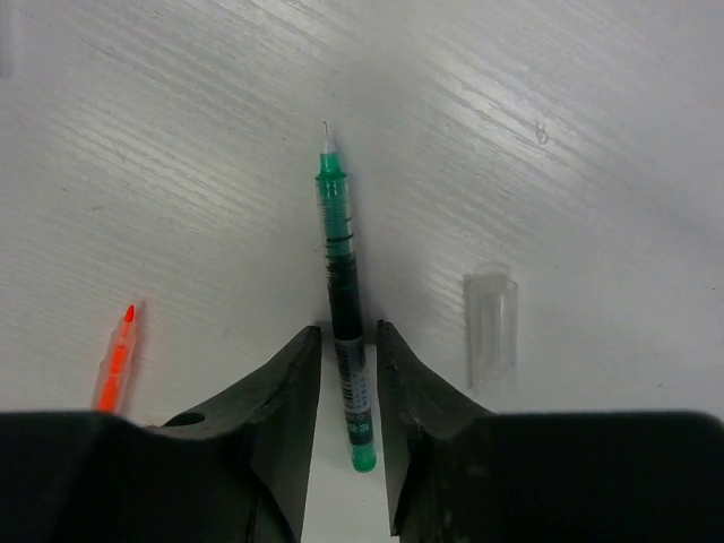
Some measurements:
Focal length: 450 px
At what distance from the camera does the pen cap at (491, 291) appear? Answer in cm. Roughly 14.4 centimetres from the viewpoint.
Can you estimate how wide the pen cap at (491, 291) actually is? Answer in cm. The pen cap at (491, 291): about 1.7 centimetres.
